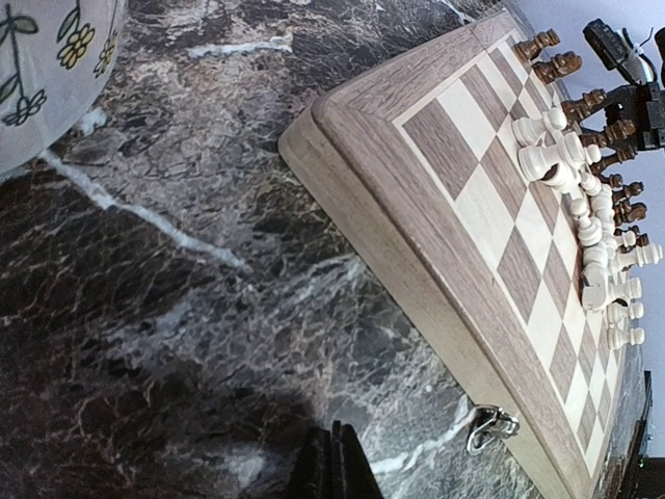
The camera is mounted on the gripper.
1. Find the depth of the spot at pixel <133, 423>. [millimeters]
The depth of the spot at pixel <133, 423> is 72mm.
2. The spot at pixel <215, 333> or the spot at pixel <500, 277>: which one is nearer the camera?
Of the spot at pixel <215, 333> and the spot at pixel <500, 277>, nearest the camera position is the spot at pixel <215, 333>.
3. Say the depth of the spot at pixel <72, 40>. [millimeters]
The spot at pixel <72, 40> is at a depth of 46mm.
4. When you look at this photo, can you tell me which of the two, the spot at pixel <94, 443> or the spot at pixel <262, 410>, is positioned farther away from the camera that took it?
Looking at the spot at pixel <94, 443> and the spot at pixel <262, 410>, the one further back is the spot at pixel <262, 410>.
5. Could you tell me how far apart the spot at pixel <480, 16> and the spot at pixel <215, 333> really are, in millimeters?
A straight line from the spot at pixel <480, 16> to the spot at pixel <215, 333> would be 339mm long.
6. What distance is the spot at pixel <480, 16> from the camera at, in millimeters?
The distance between the lens and the spot at pixel <480, 16> is 258mm.
